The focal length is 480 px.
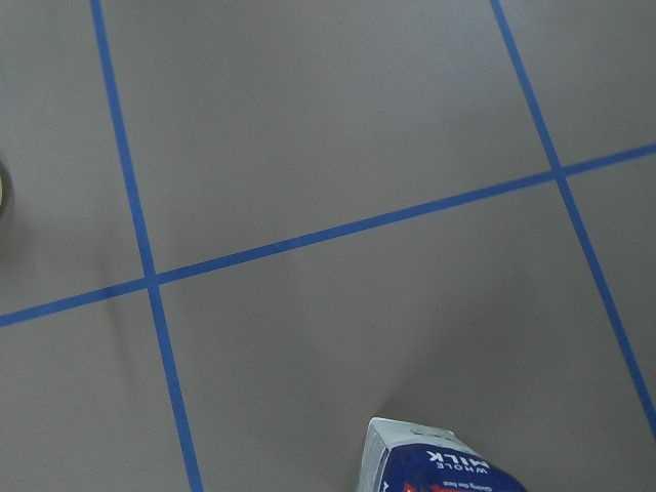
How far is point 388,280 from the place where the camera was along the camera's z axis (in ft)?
1.436

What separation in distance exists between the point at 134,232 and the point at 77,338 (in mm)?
106

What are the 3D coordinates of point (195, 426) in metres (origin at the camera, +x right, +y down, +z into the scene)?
(-0.114, 0.153, 0.409)

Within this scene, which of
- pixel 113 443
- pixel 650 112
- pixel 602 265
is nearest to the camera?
pixel 113 443

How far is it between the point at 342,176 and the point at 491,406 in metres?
0.247

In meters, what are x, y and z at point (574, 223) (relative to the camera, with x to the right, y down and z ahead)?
(0.234, -0.024, 0.453)

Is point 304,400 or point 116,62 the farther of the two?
point 116,62

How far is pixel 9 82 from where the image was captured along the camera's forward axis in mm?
460

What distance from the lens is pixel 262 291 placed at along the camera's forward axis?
0.432 meters

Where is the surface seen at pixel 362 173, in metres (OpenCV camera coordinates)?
(0.032, -0.072, 0.455)

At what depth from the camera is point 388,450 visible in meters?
0.314

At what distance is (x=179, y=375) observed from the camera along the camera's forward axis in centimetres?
41.6

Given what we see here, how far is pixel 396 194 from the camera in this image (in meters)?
0.453

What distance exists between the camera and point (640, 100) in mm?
480

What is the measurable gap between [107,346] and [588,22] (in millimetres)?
572

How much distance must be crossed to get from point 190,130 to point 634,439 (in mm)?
493

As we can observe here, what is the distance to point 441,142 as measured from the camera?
0.463m

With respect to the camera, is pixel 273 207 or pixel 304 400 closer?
pixel 304 400

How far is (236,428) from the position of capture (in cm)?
41.0

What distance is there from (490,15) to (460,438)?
0.416 metres

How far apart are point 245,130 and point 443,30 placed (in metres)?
0.227

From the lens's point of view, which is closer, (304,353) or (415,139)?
(304,353)

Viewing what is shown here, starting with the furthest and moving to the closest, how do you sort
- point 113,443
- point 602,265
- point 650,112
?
point 650,112 → point 602,265 → point 113,443
